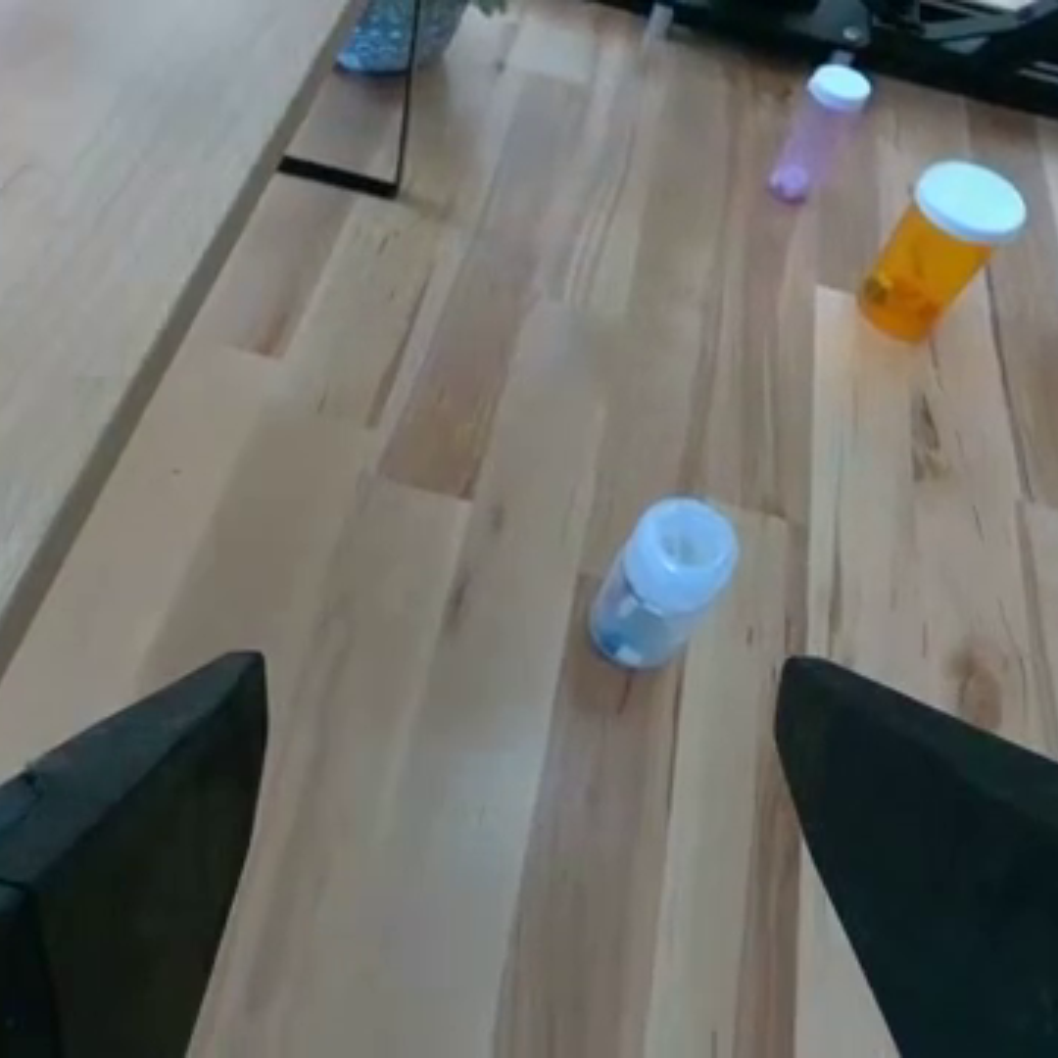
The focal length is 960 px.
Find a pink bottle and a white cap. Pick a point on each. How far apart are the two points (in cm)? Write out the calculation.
Pink bottle: pixel (839, 92), depth ≈ 44.7 cm
White cap: pixel (968, 201), depth ≈ 40.4 cm
Gap across the image ≈ 7.7 cm
Depth gap = 44.7 - 40.4 = 4.3 cm
Straight-line distance = √(gap across the image² + depth gap²) = √(7.7² + 4.3²) = 8.8 cm
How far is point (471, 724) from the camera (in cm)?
32.5
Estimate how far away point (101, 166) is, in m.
0.229
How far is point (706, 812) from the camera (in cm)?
31.9
